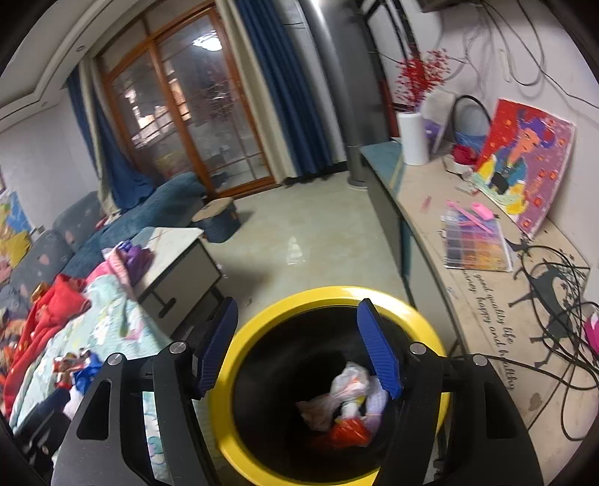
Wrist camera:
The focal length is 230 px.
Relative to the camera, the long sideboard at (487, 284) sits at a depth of 0.29 meters.
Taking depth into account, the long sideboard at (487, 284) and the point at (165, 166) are 2.96 meters apart.
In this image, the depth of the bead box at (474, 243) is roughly 0.34 meters.
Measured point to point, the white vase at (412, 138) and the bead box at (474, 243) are 0.50 meters apart.
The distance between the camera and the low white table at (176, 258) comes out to 0.78 meters.
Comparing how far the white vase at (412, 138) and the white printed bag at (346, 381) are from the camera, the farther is the white vase.
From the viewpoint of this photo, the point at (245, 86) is 1.49 meters away.
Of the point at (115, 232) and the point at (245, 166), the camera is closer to the point at (115, 232).
